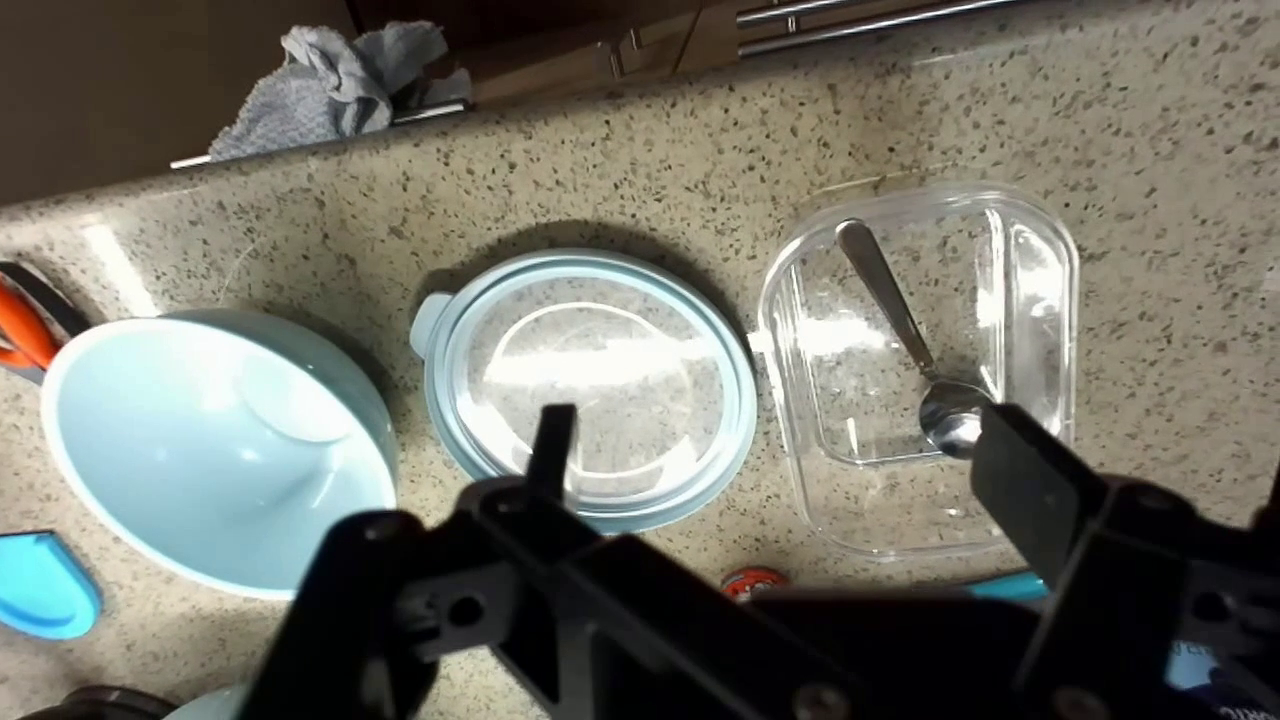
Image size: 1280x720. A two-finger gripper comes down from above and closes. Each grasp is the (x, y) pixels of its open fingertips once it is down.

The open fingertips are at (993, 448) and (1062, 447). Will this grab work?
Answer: No

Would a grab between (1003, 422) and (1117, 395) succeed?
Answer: No

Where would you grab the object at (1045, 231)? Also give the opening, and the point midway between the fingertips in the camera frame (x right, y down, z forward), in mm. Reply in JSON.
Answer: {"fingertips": [[1013, 325], [1099, 305]], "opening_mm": 39, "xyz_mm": [204, -23, 364]}

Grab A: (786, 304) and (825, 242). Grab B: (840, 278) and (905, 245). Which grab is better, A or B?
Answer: B

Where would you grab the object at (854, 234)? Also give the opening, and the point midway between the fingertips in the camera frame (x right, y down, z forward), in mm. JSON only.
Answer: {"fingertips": [[848, 297], [915, 264]], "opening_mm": 33, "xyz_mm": [109, -37, 338]}

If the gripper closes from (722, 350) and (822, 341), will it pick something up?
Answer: No

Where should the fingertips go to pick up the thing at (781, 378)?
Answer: [[754, 394], [809, 389]]

